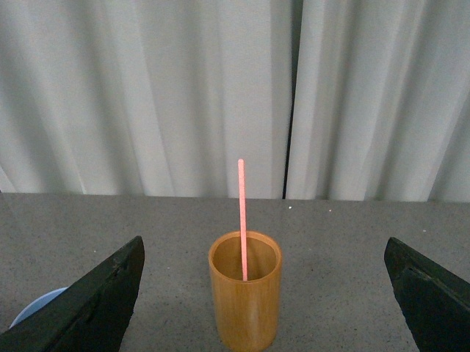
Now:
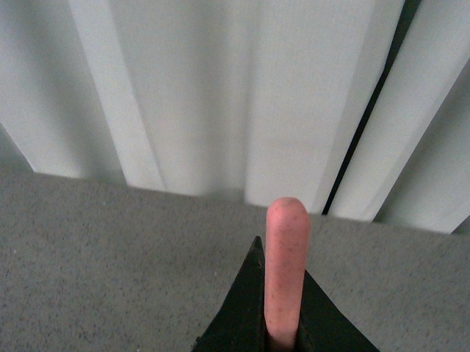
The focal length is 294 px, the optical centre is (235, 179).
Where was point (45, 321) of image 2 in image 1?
hidden
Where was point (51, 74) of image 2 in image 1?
[106, 125]
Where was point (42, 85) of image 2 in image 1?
[101, 132]
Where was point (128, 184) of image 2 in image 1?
[149, 194]
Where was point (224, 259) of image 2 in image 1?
[217, 225]
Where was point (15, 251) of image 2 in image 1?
[81, 234]
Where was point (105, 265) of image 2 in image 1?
[142, 235]
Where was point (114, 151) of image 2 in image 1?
[139, 175]
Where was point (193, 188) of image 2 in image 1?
[193, 191]
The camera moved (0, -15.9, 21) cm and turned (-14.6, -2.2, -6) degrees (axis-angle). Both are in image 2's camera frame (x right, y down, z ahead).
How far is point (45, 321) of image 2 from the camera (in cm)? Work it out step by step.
In image 1: hidden, so can't triangulate
Depth by eye ~ 30.4 cm
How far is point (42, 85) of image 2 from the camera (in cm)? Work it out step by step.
In image 1: (101, 132)
Lens distortion: small
Without the rotation = (101, 132) rotated by (14.6, 2.2, 6) degrees = (114, 37)
Disparity in x = 114 - 42 = 72 px
Pixels from centre = 114 - 235 = -121 px
Depth = (focal length * move right - pixels from centre * move ahead) / disparity = (294 * 0 - (-121) * 21) / 72 = (0 - (-2541)) / 72 = 2541 / 72 = 35.3 cm
